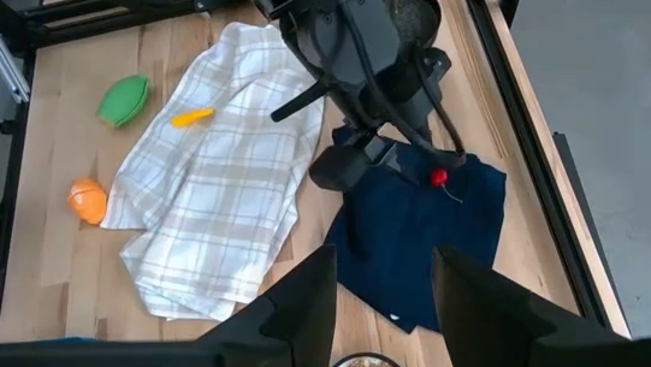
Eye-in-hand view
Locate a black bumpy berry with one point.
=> Black bumpy berry not visible
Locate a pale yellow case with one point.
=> Can't see any pale yellow case
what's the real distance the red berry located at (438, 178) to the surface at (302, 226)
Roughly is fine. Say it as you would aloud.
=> One hundred eighty-six millimetres
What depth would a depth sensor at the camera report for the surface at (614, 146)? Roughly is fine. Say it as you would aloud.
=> One thousand two hundred ninety-four millimetres
